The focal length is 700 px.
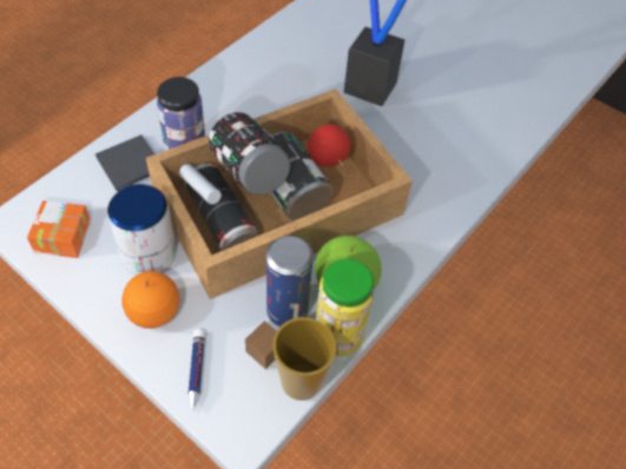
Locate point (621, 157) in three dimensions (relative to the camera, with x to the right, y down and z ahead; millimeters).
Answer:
(975, -246, 2287)

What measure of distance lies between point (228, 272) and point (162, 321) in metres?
0.101

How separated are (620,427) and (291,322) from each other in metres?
1.296

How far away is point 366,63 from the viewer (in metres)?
1.069

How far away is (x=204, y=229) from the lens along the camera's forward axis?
96.7 cm

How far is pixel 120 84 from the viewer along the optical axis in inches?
93.47

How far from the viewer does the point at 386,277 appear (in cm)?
94.2

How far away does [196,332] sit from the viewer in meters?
0.864

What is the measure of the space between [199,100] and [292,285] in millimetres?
305

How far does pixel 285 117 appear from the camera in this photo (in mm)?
1007

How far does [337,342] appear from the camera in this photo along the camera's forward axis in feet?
2.745

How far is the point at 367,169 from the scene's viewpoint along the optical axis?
101.8cm

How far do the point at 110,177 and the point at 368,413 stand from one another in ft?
3.304

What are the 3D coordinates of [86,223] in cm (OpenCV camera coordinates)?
(-31.1, -1.5, 94.8)
